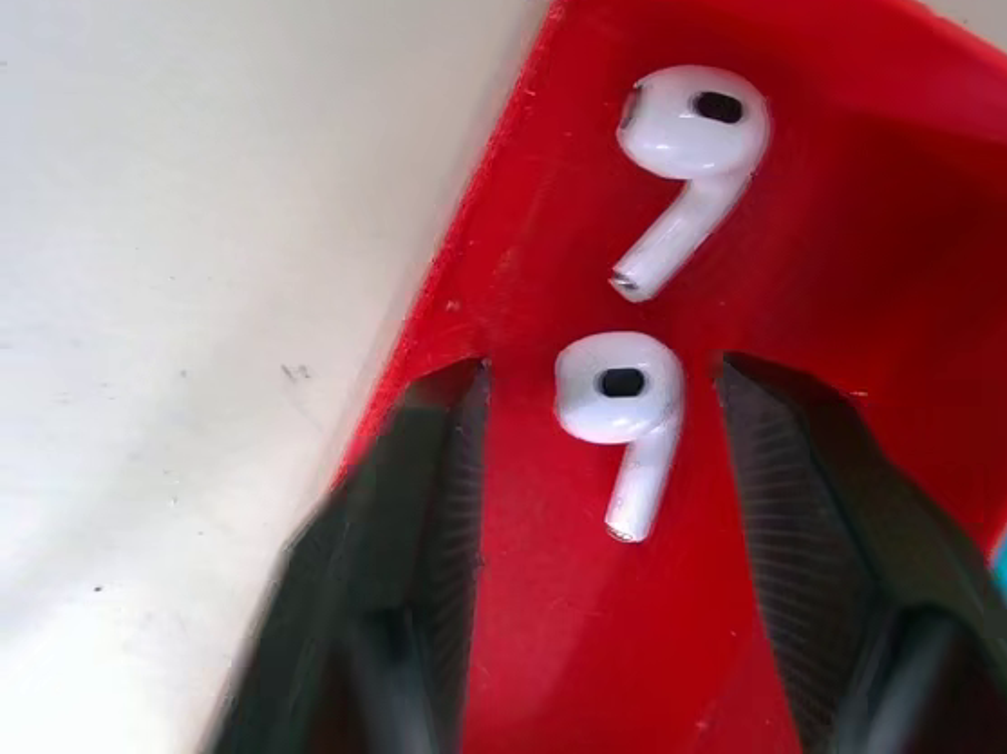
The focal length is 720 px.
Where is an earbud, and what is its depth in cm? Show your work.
Pixel: (621, 382)
Endpoints: (575, 436), (677, 436)
Size in the image = 677 − 575 = 102 px
Physical size ≈ 1.6 cm
Depth = focal length × physical size ÷ size in the image = 720 × 1.6 ÷ 102 = 11.3 cm
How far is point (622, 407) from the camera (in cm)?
10.3
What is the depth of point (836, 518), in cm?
6.4
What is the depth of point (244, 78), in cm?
10.5
